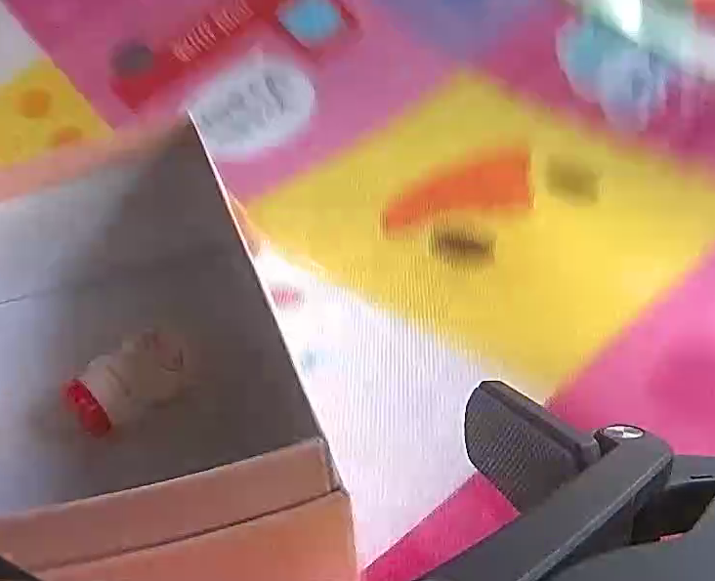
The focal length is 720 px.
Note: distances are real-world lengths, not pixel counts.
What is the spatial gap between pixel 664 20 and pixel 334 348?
7.807ft

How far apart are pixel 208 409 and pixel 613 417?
0.142 metres

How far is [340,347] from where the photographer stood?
0.278 meters

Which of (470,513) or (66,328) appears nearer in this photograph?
(470,513)

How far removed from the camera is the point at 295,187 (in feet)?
1.271

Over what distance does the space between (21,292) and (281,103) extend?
0.205m

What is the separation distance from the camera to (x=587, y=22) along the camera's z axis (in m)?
0.466

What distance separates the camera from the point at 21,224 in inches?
11.25

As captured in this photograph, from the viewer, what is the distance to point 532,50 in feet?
1.495

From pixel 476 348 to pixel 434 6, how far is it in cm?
29.5

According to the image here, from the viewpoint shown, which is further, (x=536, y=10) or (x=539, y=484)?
(x=536, y=10)

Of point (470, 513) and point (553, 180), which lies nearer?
point (470, 513)

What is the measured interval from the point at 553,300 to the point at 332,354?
0.091m

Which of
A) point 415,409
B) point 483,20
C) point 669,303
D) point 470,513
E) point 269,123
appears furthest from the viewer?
point 483,20

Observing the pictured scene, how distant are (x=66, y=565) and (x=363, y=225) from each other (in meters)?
0.243

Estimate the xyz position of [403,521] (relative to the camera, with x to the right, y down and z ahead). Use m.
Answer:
(0.015, 0.069, 0.211)

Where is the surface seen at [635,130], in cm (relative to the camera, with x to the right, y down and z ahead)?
(16.4, -8.8, 39.7)

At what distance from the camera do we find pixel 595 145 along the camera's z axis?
0.395 metres

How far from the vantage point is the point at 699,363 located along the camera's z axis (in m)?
0.246

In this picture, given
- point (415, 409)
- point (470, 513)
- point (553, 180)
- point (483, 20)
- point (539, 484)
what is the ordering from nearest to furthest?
point (539, 484), point (470, 513), point (415, 409), point (553, 180), point (483, 20)

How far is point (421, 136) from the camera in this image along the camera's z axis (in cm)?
41.3

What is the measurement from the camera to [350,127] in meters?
0.424

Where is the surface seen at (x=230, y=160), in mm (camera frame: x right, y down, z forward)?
(-72, -74, 408)
